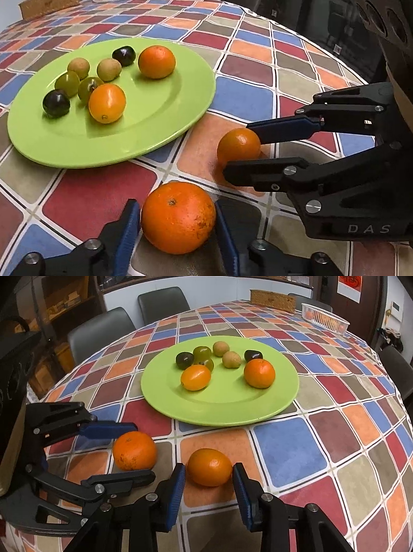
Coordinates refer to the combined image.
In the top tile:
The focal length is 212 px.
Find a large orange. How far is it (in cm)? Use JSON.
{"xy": [178, 216], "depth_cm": 9.8}
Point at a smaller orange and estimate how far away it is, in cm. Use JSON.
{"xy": [238, 145], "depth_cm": 13.7}
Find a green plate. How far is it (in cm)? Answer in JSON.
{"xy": [164, 123], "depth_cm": 16.2}
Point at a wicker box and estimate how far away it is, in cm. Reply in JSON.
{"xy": [49, 4], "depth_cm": 57.9}
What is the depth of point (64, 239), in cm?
11.6
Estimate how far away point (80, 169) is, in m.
0.151
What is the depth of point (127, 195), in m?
0.139
